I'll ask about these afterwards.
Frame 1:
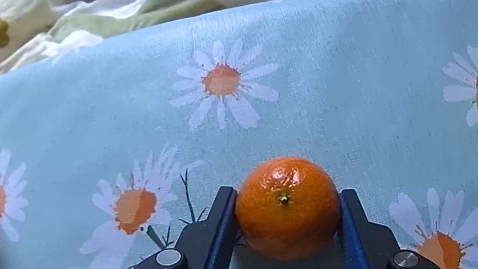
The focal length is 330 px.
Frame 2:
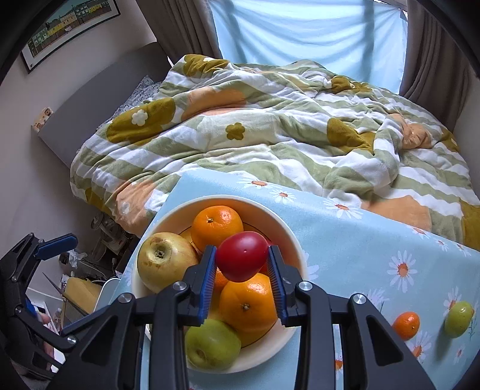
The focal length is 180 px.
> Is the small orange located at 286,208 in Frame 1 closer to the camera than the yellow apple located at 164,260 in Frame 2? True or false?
true
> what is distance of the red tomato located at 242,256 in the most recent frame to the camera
about 10.6 cm
